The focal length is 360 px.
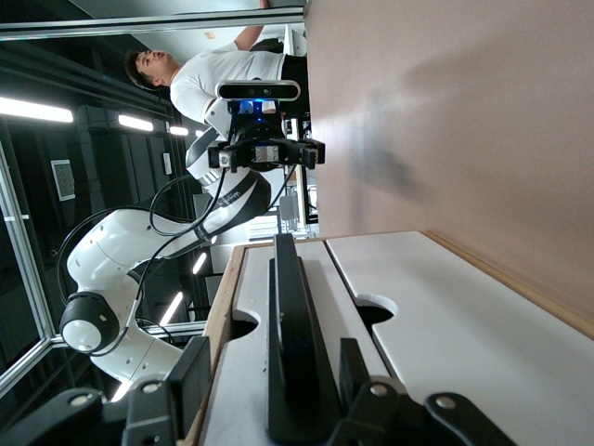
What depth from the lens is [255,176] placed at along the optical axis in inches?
21.28

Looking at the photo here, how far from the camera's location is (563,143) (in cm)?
19.3

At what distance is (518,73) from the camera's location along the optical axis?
0.22 meters

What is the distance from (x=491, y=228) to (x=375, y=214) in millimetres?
316

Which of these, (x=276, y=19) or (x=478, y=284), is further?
(x=276, y=19)

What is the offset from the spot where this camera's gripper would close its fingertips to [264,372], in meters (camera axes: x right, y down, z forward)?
(-0.005, 0.008, 0.001)

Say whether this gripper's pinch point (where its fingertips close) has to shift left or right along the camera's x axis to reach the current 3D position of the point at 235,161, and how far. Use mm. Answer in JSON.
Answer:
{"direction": "left", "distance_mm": 67}

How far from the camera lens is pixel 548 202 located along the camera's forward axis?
207mm

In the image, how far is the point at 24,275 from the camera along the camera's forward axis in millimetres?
1409

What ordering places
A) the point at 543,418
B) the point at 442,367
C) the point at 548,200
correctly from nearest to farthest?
the point at 543,418 → the point at 442,367 → the point at 548,200

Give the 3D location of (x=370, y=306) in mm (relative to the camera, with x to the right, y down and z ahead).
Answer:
(47, 54, 237)

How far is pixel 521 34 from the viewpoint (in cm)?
21.7

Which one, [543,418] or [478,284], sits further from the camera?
[478,284]

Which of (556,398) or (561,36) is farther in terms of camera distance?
(561,36)

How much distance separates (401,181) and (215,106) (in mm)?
261

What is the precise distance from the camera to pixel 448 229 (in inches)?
13.22

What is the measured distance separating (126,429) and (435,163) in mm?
334

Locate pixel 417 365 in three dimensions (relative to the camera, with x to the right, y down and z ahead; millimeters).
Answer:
(53, 63, 159)

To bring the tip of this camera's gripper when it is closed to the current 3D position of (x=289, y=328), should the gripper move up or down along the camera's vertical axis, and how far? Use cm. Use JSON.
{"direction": "up", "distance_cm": 1.9}

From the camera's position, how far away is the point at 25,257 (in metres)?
1.40

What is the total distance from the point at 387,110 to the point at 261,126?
0.17 m

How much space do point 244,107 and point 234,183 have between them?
120mm

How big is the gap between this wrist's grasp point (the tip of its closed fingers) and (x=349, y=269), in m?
0.13

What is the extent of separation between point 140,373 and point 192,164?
14.77 inches

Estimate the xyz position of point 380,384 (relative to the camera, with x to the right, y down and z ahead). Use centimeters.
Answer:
(2.6, 5.2, 11.7)

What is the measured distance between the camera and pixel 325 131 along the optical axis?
1011mm

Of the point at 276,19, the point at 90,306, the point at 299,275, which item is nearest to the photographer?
the point at 299,275
